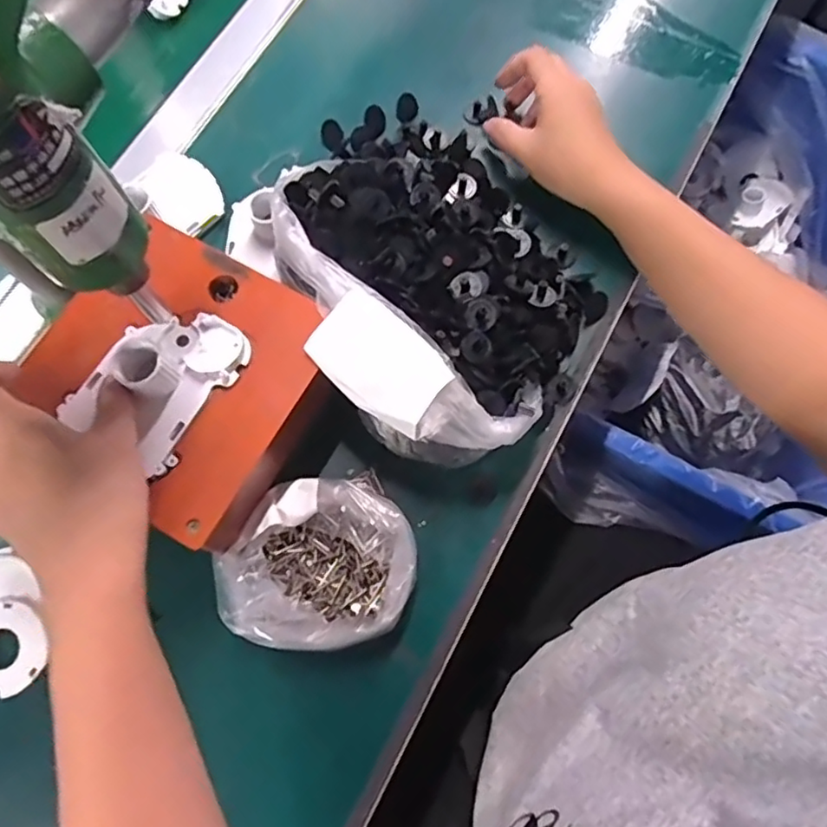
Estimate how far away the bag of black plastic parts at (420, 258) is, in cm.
39.6
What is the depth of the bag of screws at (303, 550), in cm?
36.3
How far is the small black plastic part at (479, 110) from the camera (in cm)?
46.3
